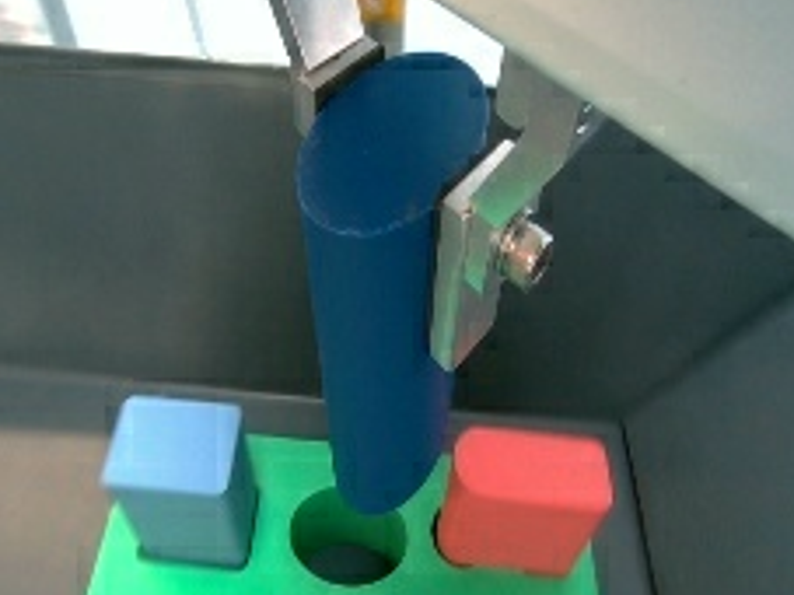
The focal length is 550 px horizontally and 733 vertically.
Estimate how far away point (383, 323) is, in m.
0.13
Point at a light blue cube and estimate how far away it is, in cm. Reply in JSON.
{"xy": [176, 481], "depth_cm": 21.1}
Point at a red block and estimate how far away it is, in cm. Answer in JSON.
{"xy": [529, 498], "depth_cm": 21.5}
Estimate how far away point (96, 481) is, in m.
0.32
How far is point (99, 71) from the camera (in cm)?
25.8
